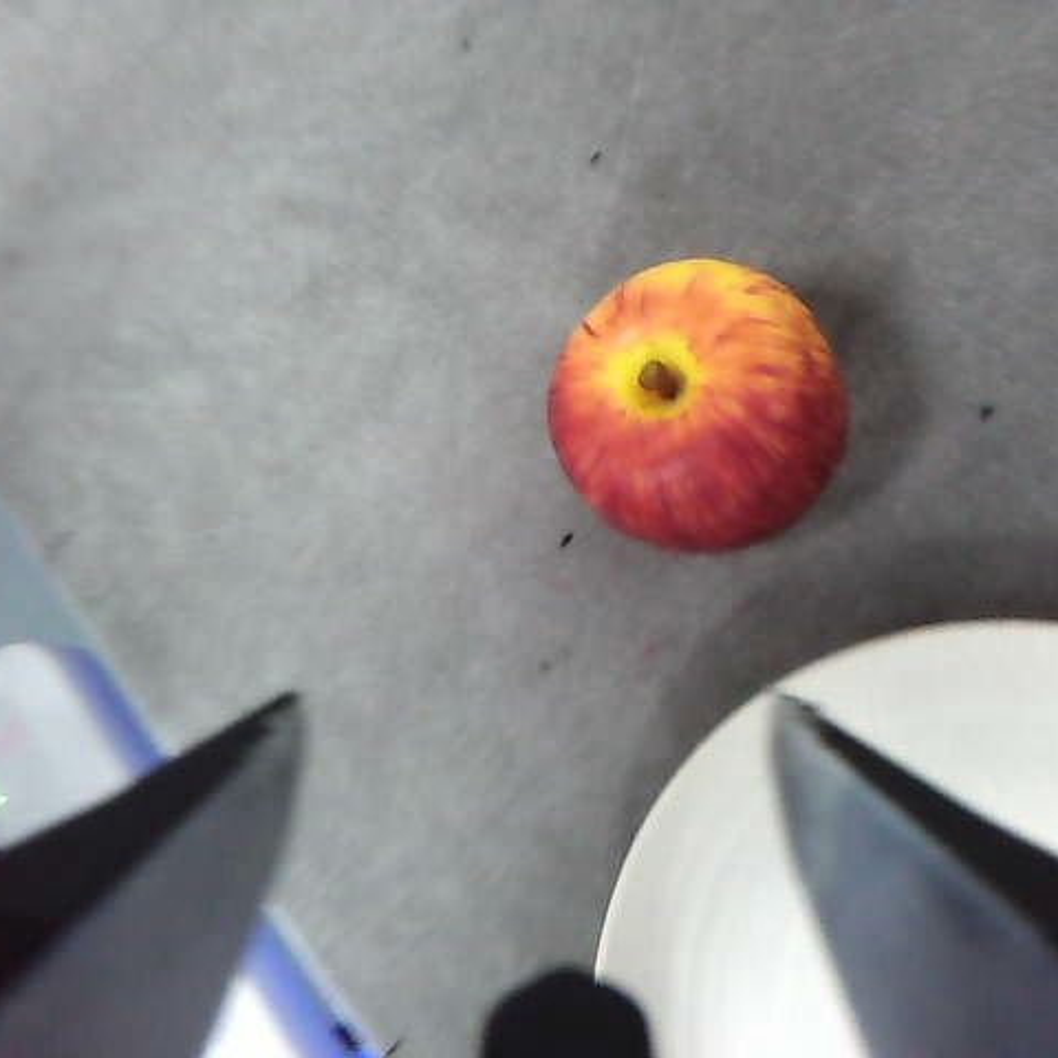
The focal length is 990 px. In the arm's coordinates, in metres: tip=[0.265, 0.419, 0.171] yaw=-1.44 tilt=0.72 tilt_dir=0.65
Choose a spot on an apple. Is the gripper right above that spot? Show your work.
Apple: at (699, 406)
Going straight down, the gripper lands at: (753, 744)
Error right in the image ≈ 0.000 m
Error up in the image ≈ 0.073 m
Image right, in the arm's axes = (cos(yaw), sin(yaw)) = (cos(-1.44), sin(-1.44)) = (0.130, -0.991)
Image up, in the arm's axes = (-sin(yaw), cos(yaw)) = (0.991, 0.130)
Move = error right × image right + error up × image up = 0.000 × (0.130, -0.991) + 0.073 × (0.991, 0.130) = (0.072, 0.009) m
Target = tip + move = (0.265, 0.419) + (0.072, 0.009) = (0.337, 0.428) m
Length of the move = √(0.072² + 0.009²) = 0.073 m
Lined up (within 0.02 m)? 0.073 ≥ 0.02, so no
